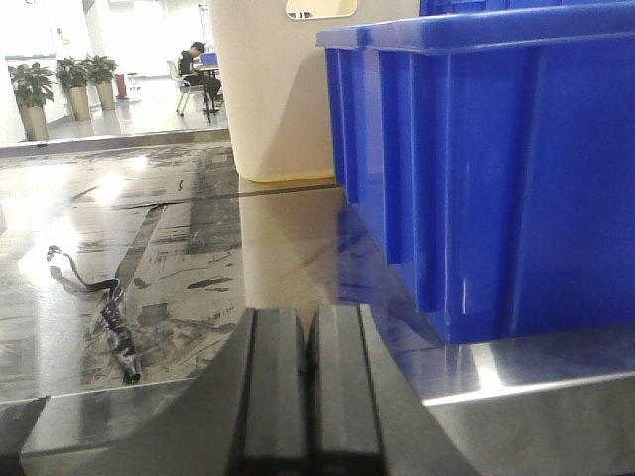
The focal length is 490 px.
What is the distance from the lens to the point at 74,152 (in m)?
0.872

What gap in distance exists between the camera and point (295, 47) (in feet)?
1.777

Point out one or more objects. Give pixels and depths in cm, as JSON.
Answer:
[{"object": "black strap", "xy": [104, 306], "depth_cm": 34.5}]

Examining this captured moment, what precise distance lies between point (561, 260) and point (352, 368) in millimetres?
199

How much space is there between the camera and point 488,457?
227 mm

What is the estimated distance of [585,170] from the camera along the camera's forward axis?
235 millimetres

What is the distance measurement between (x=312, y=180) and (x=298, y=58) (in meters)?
0.145

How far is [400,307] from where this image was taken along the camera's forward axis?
1.043 feet

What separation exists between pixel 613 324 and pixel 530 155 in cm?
11.1

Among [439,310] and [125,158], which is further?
[125,158]

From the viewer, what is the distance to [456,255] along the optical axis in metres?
0.248

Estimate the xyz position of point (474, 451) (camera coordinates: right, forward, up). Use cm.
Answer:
(7.7, 22.5, -10.8)

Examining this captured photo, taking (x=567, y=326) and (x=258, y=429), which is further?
(x=567, y=326)

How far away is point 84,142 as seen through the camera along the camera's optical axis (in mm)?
861

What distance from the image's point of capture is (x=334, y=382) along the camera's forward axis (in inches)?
3.37

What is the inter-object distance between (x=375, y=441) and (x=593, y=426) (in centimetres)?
20.5

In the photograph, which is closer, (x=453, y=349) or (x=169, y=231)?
(x=453, y=349)

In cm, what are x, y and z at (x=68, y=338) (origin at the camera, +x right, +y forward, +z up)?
(-14.9, 30.9, -7.7)
